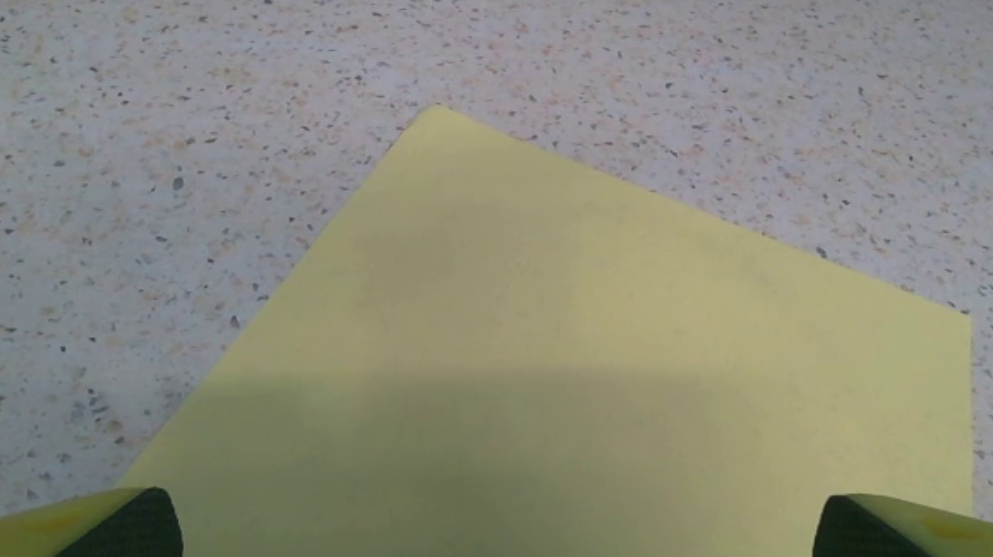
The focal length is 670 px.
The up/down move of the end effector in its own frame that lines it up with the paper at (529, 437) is 0.04m down.
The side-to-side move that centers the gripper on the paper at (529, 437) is 0.01m right.
